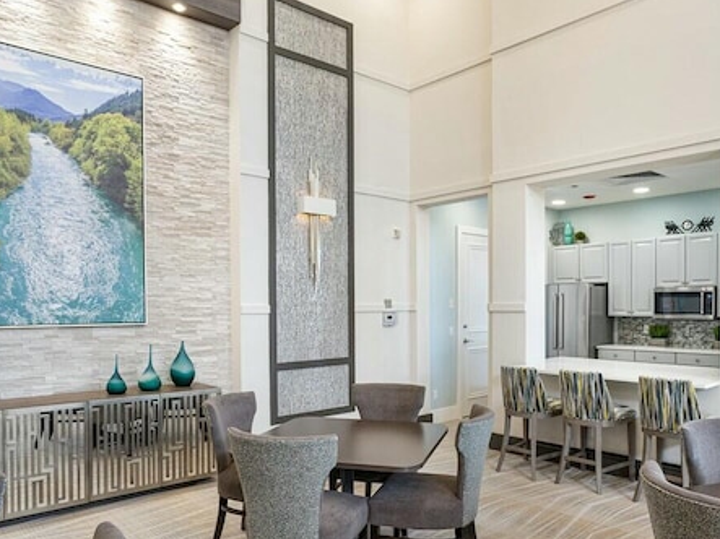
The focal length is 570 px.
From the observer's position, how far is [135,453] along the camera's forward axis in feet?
13.7

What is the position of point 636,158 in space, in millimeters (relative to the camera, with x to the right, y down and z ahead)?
(2176, -874, 4389)

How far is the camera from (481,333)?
719 cm

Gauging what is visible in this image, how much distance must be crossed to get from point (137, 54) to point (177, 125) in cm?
61

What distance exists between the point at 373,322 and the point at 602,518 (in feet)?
10.2

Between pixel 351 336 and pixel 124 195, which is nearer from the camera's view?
pixel 124 195

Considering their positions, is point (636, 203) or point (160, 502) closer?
point (160, 502)

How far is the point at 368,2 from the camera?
6218mm

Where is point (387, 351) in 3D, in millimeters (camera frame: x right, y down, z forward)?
(313, 913, 6252)

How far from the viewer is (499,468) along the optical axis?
472cm

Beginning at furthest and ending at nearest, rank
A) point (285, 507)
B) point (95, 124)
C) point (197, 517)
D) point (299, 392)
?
point (299, 392)
point (95, 124)
point (197, 517)
point (285, 507)

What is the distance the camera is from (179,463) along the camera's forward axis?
4377 mm

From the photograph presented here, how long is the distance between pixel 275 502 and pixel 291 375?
119 inches

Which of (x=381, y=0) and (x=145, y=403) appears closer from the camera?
(x=145, y=403)

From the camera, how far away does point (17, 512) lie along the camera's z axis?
3714mm

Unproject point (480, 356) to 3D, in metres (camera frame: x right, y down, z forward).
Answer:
(1.55, 1.12, 7.18)

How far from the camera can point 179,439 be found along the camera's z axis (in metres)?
4.39

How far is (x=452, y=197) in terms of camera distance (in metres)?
6.10

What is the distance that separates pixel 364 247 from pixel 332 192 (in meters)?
0.71

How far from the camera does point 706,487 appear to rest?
1.98 meters

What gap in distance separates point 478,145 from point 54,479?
4.65 m

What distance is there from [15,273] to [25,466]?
1.33 meters

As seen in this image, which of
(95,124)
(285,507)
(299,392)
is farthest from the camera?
(299,392)
